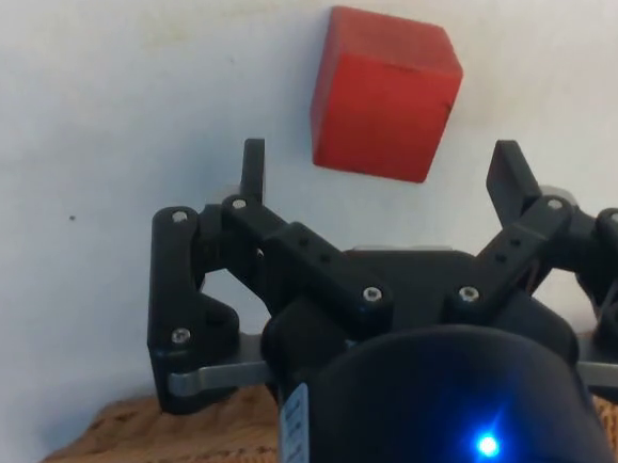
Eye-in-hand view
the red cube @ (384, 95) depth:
24 cm
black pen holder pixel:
can't see any black pen holder
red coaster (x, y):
no red coaster in view
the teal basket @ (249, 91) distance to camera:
not in this picture
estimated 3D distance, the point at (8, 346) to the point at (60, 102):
18 cm
